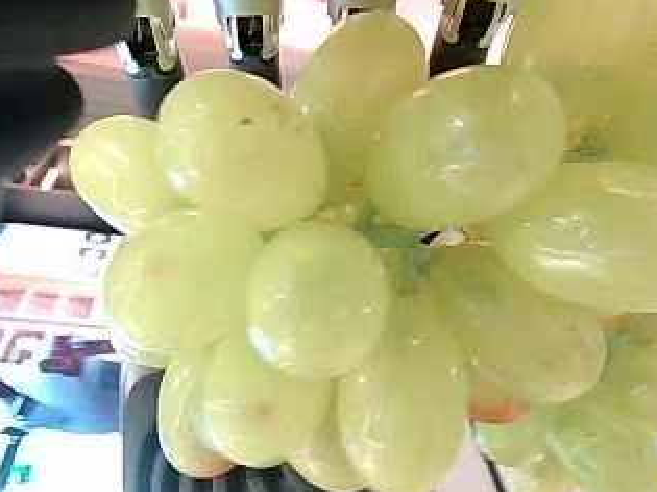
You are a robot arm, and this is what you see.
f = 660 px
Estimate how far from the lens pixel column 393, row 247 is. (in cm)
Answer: 10.7 centimetres
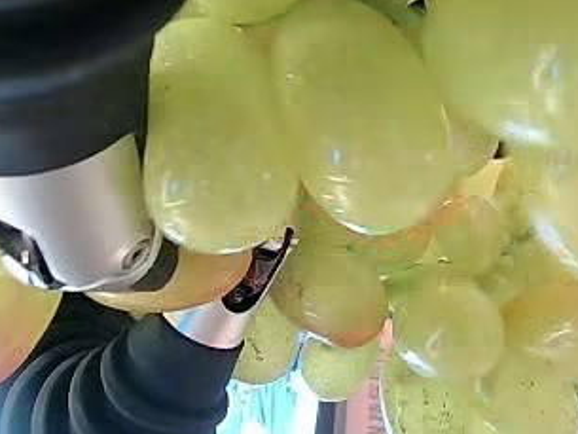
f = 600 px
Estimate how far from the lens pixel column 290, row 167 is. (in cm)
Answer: 8.0 centimetres
